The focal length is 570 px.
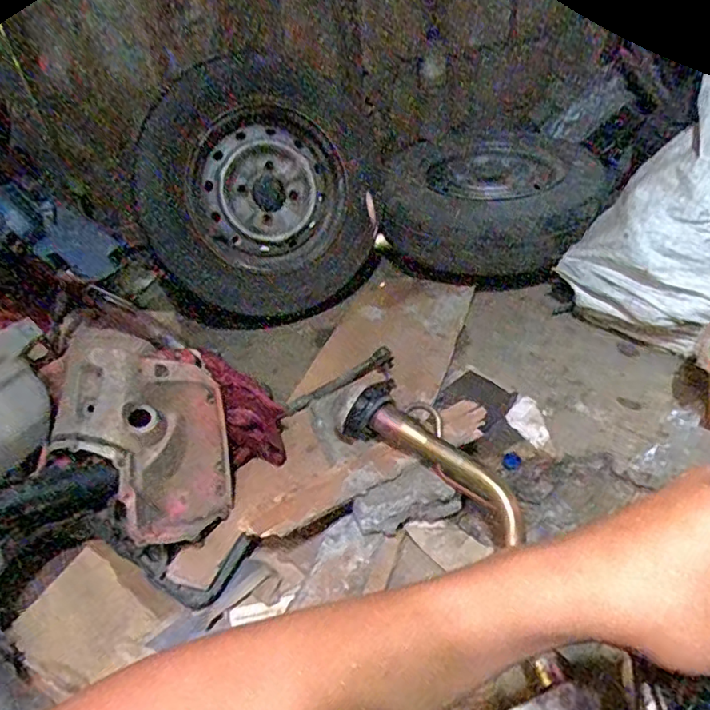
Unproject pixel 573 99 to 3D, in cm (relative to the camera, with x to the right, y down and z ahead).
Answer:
(55.9, -65.3, 144.6)

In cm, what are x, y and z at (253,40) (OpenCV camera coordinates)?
(-18.9, -58.3, 104.9)

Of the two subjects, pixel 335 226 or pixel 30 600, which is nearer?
pixel 30 600

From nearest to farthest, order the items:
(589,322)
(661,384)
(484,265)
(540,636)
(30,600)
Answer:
(540,636)
(30,600)
(661,384)
(589,322)
(484,265)

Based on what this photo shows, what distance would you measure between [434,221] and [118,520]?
97.9cm

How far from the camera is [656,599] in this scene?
218mm

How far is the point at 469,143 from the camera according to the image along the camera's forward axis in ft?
4.662

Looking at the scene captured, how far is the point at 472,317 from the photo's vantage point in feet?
4.177

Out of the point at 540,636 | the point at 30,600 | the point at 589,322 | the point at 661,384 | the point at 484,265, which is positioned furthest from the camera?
the point at 484,265

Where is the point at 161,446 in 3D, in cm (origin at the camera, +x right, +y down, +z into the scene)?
(-29.3, 13.9, 86.0)

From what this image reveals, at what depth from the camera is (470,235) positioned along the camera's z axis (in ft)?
4.608

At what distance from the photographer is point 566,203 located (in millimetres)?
1372

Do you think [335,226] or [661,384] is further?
[335,226]

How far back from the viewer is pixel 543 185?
1389mm

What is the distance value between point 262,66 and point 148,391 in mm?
678

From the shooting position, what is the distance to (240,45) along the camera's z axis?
1.027 meters

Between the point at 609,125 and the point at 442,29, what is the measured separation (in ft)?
1.600

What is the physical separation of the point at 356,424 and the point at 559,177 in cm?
89.8

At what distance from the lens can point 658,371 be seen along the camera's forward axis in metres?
1.133

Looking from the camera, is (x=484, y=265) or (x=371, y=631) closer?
(x=371, y=631)

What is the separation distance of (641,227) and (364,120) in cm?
66.8

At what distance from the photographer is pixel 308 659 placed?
0.768 ft

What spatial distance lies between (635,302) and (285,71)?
838 millimetres
